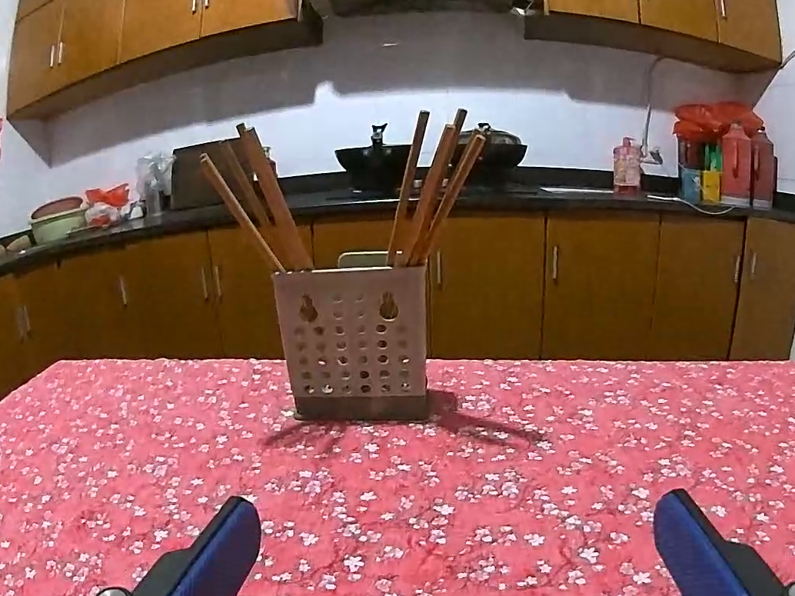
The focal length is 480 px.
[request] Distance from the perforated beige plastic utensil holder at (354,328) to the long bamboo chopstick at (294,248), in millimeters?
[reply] 85 millimeters
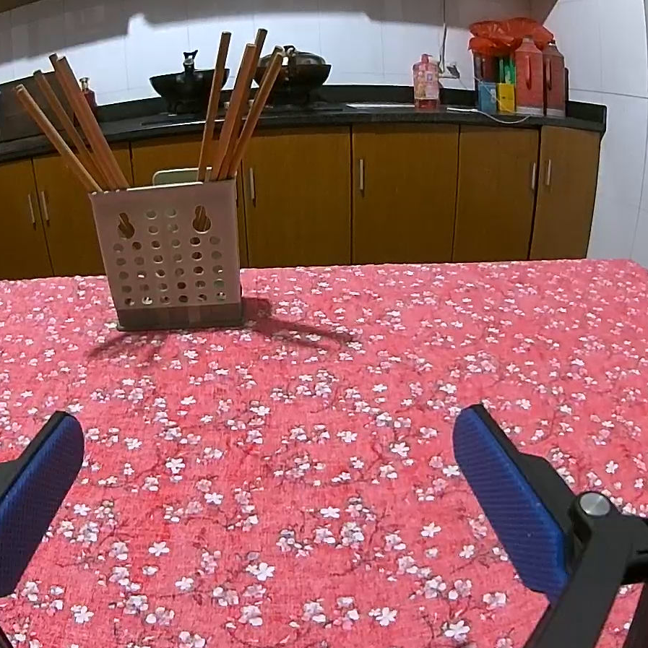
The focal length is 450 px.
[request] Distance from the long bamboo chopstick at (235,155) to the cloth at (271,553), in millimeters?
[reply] 297 millimeters
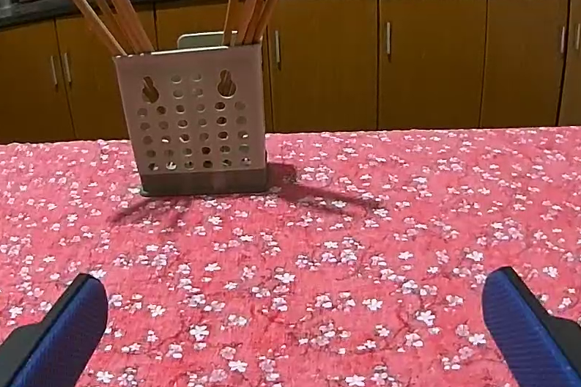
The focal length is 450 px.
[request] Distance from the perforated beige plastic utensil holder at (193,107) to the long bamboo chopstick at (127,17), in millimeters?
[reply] 99 millimeters
